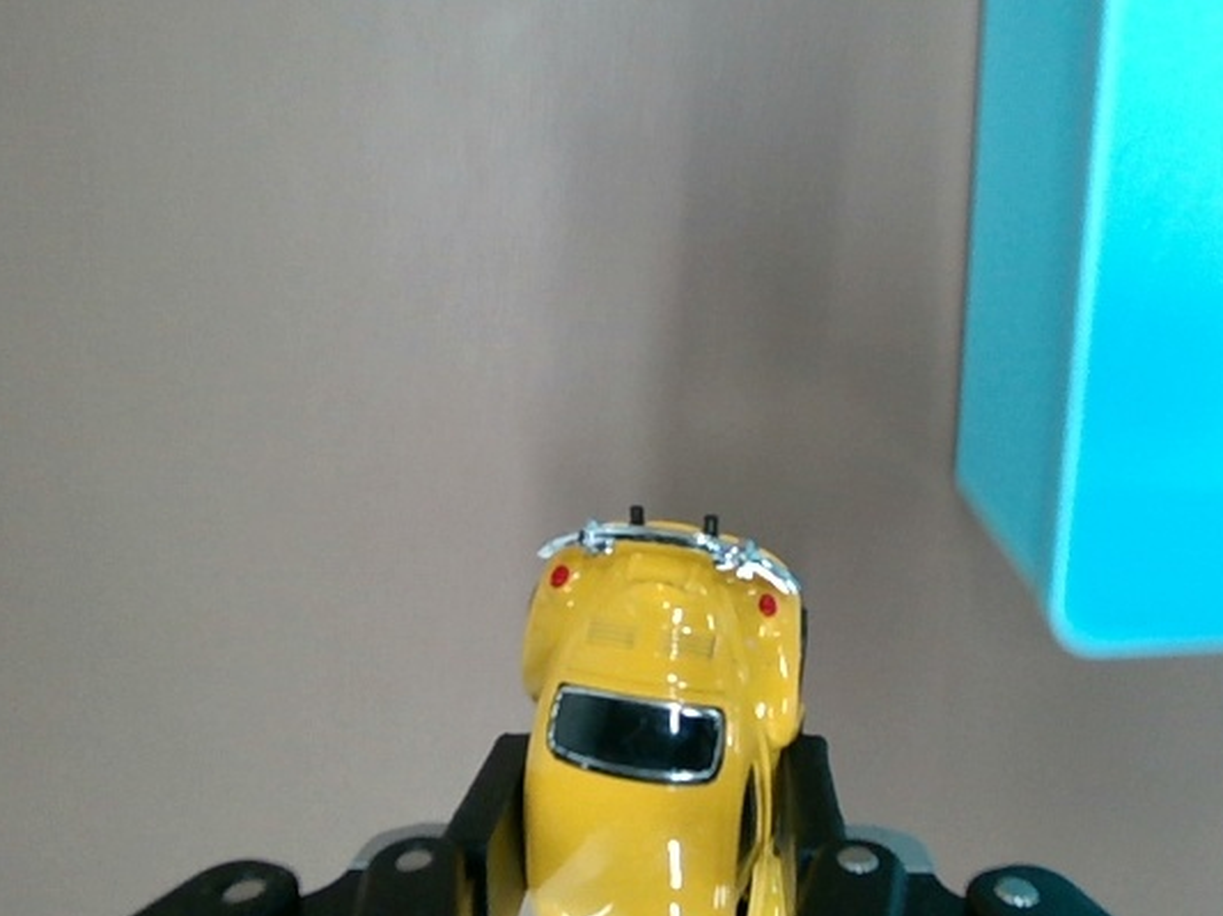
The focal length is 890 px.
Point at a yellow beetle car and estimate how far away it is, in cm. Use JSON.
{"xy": [664, 643], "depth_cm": 13.2}
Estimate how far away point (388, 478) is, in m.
0.294
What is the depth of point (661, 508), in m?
0.304
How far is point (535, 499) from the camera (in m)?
0.300
